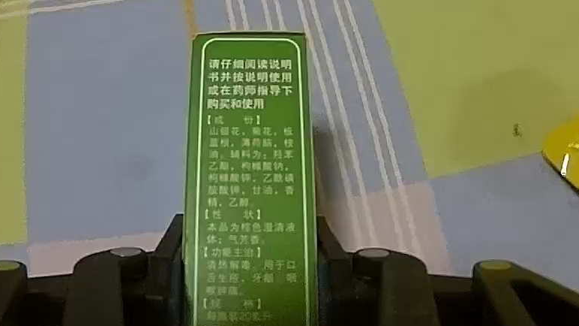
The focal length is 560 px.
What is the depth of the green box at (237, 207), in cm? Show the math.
Physical size: about 2.6 cm
Endpoints: (184, 207), (315, 207)
Size in pixels = 315 - 184 = 131 px
Distance = focal length * physical size / size in pixels = 560 * 2.6 / 131 = 11.1 cm
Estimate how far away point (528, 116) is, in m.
0.198
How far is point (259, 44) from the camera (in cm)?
12.1
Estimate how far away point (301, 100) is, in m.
0.116
